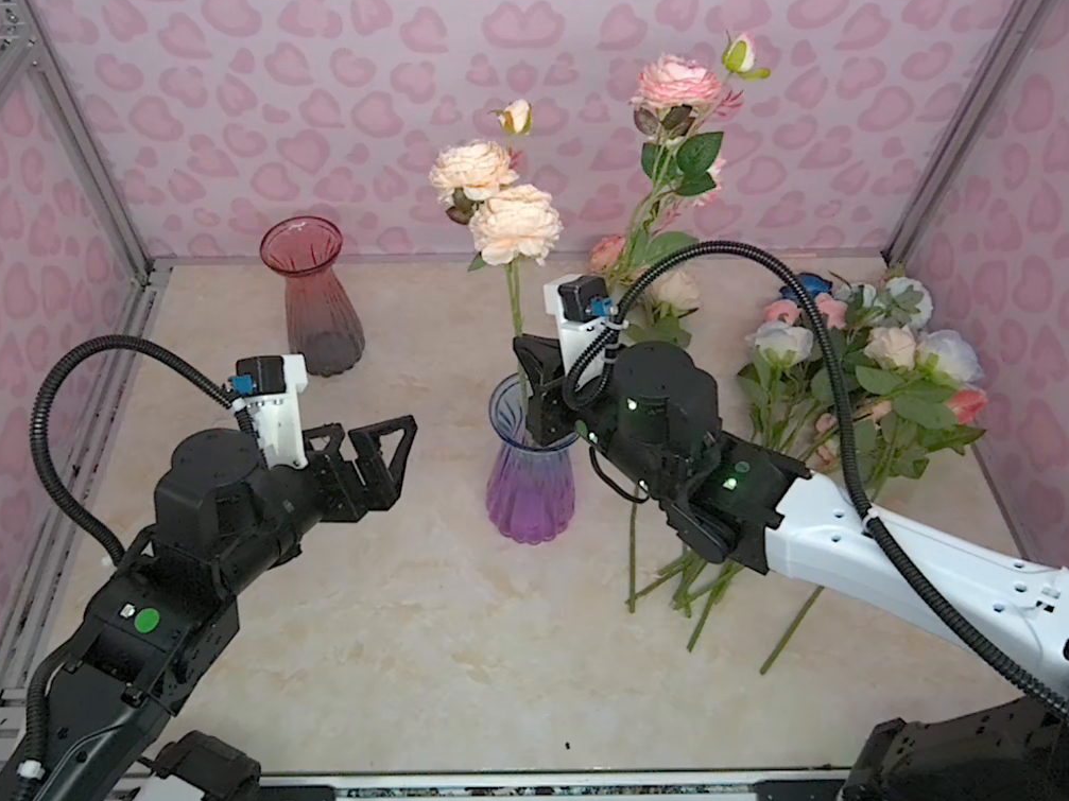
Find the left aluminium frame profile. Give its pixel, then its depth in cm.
(1, 59), 89.3 cm
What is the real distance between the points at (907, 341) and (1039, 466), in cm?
21.4
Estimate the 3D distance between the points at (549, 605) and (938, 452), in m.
0.503
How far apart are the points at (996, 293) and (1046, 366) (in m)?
0.122
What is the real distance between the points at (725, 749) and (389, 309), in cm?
70.5
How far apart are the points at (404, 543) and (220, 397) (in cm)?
40.9
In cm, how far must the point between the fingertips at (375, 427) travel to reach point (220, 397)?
15.6
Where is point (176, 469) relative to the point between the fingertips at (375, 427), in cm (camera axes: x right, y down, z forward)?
-10.3, 0.2, -20.0
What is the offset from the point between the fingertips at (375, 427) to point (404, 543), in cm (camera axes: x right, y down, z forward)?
0.6, 16.7, 22.6
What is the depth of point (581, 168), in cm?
114.8
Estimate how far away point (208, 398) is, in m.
0.599
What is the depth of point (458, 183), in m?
0.668
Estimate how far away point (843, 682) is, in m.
0.840
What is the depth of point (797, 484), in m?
0.556
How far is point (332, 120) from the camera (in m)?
1.082
